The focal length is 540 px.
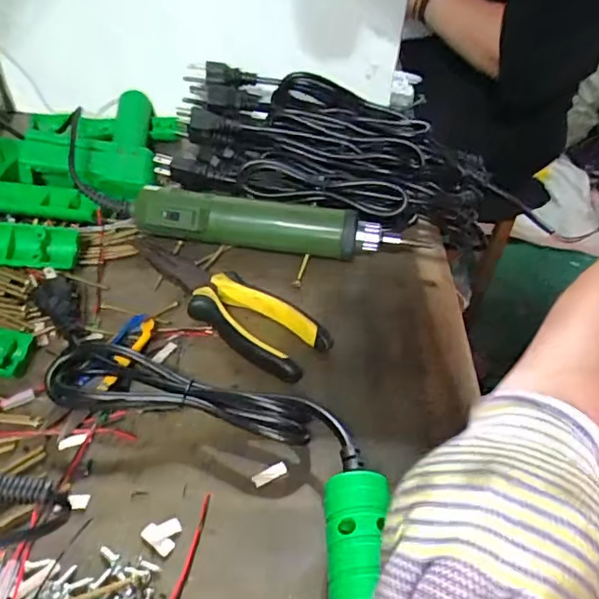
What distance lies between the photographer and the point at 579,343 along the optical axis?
294 millimetres

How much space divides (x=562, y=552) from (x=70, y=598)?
220mm

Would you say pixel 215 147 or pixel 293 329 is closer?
pixel 293 329

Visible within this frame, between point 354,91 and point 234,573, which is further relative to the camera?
point 354,91

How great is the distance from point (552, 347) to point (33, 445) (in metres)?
0.305

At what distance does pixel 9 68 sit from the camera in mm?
551

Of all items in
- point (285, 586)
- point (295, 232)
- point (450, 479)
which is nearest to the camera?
point (450, 479)

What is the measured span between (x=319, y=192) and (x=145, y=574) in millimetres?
331

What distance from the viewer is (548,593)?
0.540ft

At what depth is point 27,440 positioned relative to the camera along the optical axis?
0.319 m

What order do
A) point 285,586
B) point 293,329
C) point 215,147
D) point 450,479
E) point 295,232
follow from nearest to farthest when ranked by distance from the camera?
point 450,479, point 285,586, point 293,329, point 295,232, point 215,147

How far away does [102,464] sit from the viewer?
31.4cm

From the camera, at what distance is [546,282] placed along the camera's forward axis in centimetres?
184.3

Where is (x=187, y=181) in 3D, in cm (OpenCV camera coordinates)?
(-10.3, -10.8, 49.6)

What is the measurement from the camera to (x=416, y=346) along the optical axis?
398 millimetres

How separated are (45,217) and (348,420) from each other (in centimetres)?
30.3

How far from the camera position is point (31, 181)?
46.0cm

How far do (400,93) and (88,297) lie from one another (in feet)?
1.512

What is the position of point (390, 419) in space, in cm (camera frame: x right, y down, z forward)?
(5.9, 7.8, 34.7)

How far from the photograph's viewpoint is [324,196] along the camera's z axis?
1.581 feet

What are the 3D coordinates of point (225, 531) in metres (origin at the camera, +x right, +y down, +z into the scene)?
(-0.040, 0.124, 0.288)

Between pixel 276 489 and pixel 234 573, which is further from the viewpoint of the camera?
pixel 276 489
